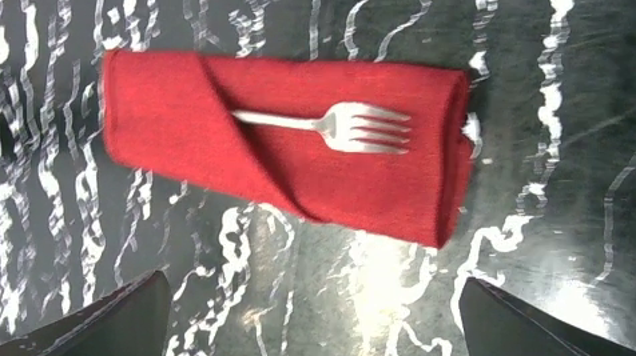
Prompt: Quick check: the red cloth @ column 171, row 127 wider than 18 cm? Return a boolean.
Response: false

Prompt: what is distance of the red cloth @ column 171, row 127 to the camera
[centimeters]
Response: 34.8

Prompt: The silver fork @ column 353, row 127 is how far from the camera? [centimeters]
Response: 28.9

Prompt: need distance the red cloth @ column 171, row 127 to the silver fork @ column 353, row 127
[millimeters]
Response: 131

